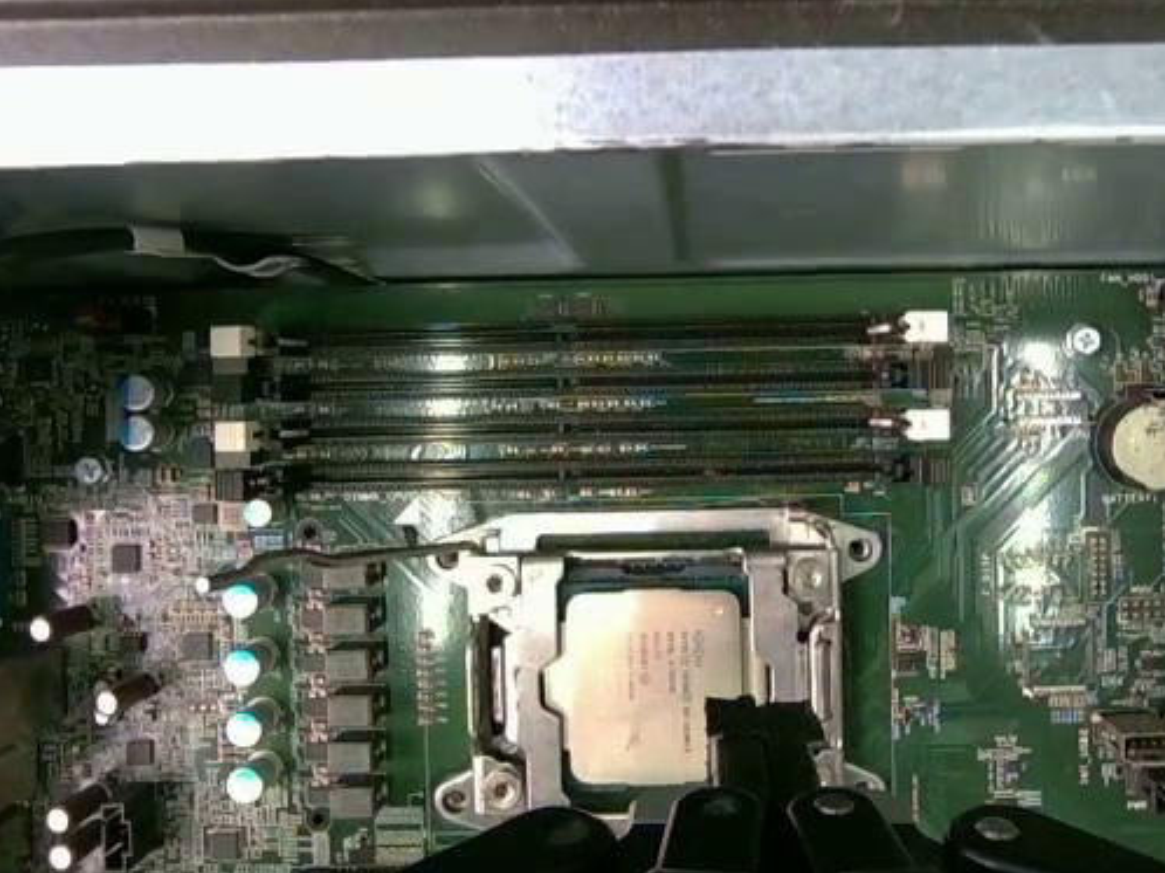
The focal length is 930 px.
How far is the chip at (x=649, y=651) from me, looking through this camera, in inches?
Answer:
About 8 in
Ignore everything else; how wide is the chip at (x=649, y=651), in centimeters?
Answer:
About 4 cm
